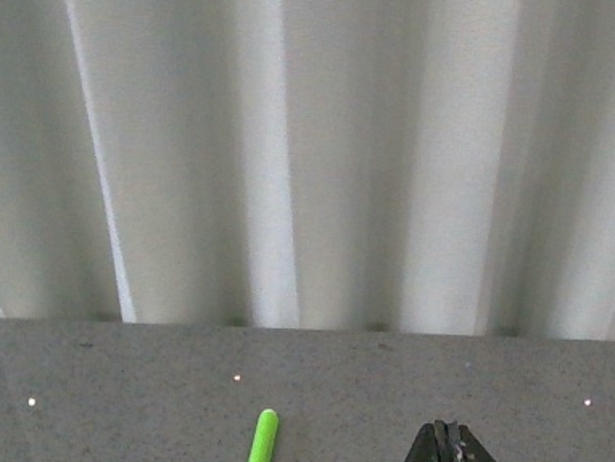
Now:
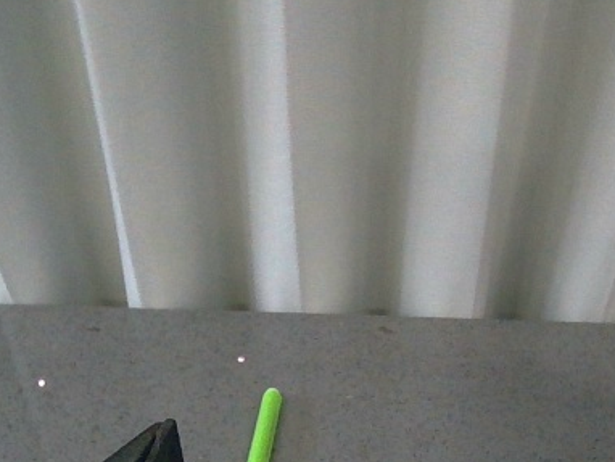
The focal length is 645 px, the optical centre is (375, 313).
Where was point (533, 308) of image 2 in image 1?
[536, 325]
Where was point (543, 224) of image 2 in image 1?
[546, 239]
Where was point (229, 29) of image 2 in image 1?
[226, 40]
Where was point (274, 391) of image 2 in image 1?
[270, 412]
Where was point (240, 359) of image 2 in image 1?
[236, 377]
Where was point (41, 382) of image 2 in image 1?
[31, 401]
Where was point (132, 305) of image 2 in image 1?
[127, 319]
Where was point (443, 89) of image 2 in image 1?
[446, 103]
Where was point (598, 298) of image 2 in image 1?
[602, 315]
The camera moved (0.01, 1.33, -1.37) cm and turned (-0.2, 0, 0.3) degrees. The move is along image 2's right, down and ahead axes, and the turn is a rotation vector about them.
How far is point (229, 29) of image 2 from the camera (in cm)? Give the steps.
In image 1: (226, 40)
Lens distortion: small
With the camera's turn undone = (226, 40) rotated by (0.2, 0, -0.3) degrees = (224, 38)
Disparity in y = 38 − 29 = 9 px, too small to triangulate
Depth ≈ 52.8 cm
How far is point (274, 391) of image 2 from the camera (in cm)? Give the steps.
In image 1: (270, 412)
Lens distortion: small
With the camera's turn undone = (270, 412) rotated by (0.2, 0, -0.3) degrees = (271, 410)
Disparity in y = 410 − 391 = 19 px
Pixels from centre = 410 − 313 = 97 px
Depth = (focal length × move down − pixels from centre × move ahead) ÷ disparity = (645 × 1.33 − 97 × (-1.37)) ÷ 19 = (857.85 − (-132.89)) ÷ 19 = 990.74 ÷ 19 = 52.1 cm
